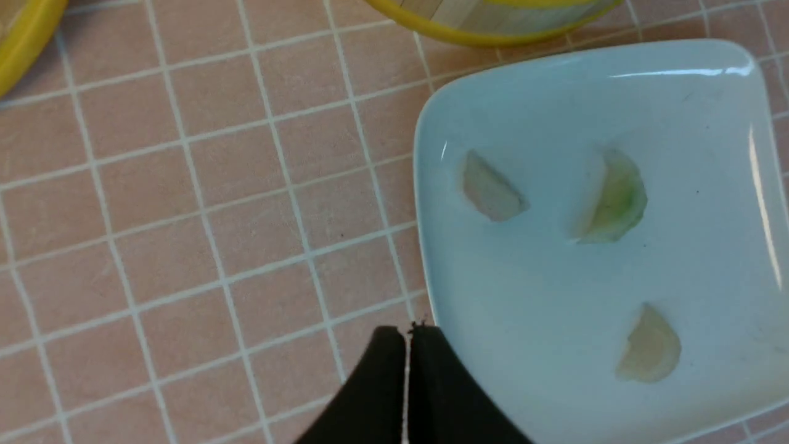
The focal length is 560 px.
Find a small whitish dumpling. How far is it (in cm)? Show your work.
Pixel: (494, 196)
Edge pixels: (463, 166), (513, 216)
Span in the image = sqrt((513 - 463)^2 + (216 - 166)^2) = 71 px
True span: about 4.3 cm
Distance = focal length * true span / span in the image = 560 * 4.3 / 71 = 33.9 cm
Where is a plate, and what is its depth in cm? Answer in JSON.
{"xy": [538, 296], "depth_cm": 33.7}
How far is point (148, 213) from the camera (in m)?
0.30
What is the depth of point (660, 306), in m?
0.35
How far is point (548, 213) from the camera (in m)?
0.34
